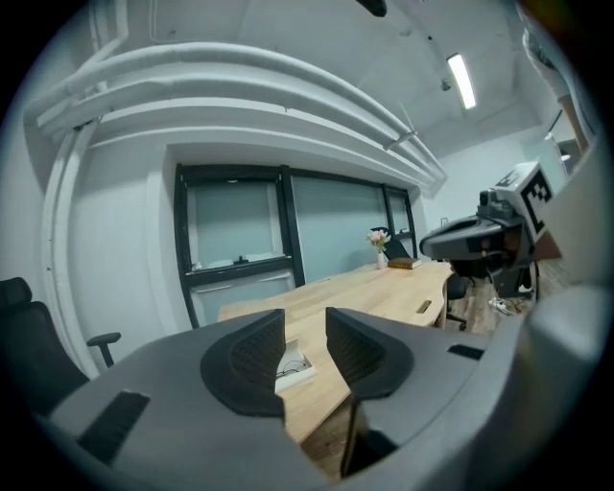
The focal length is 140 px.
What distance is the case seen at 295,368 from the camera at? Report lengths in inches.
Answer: 11.2 inches
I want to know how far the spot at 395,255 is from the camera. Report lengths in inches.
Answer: 50.8 inches
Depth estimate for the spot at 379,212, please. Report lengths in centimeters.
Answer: 205.7 centimeters
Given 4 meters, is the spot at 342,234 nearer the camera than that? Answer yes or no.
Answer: Yes
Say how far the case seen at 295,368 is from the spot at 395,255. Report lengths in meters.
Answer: 1.373 meters
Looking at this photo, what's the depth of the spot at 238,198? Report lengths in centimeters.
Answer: 111.3 centimeters
